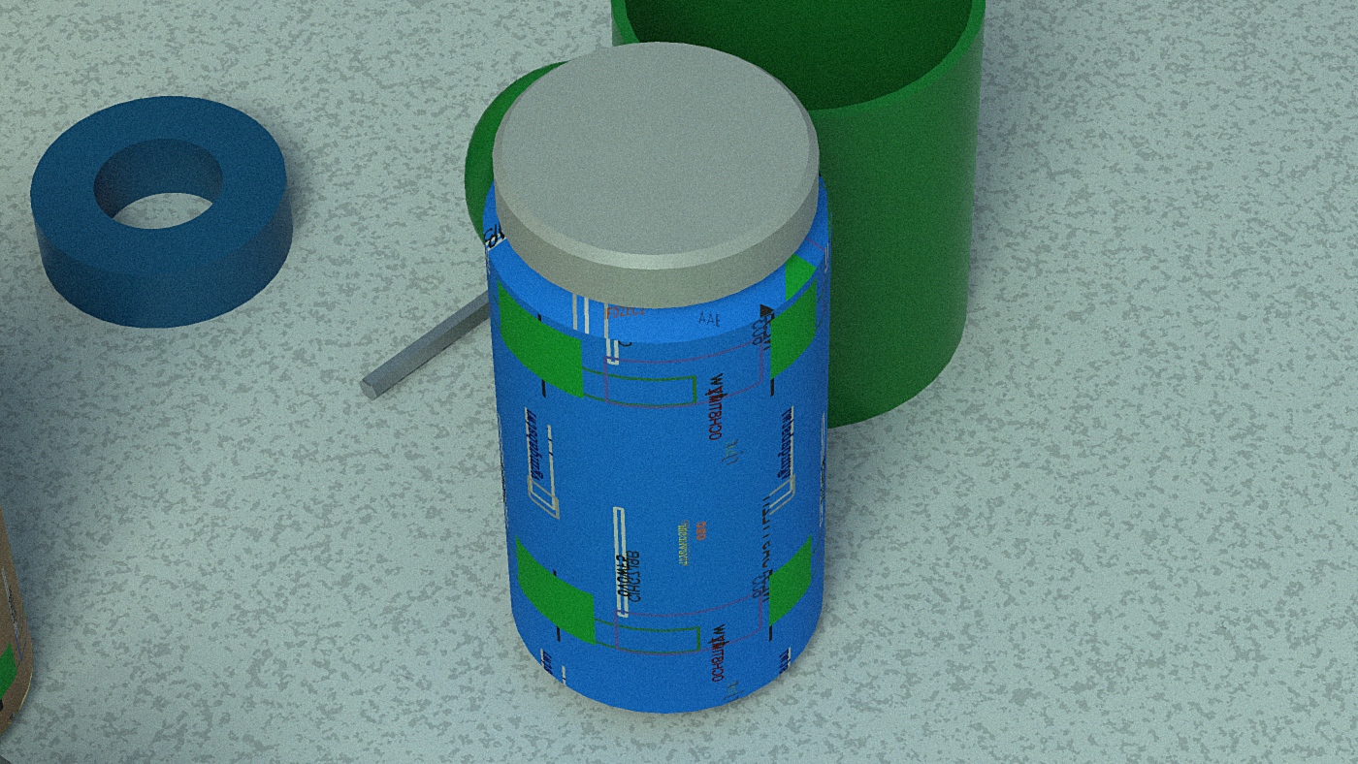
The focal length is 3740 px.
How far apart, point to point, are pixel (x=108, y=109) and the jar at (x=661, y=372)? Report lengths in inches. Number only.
9.9

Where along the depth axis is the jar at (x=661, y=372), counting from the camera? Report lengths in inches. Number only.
29.4

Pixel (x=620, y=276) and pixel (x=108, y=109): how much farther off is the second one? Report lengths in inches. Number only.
8.4

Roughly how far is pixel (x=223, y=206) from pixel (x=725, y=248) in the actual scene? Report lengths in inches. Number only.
8.9

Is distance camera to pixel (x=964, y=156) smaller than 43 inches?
yes

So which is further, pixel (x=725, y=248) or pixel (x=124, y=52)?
pixel (x=124, y=52)

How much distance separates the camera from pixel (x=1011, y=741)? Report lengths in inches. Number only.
32.7

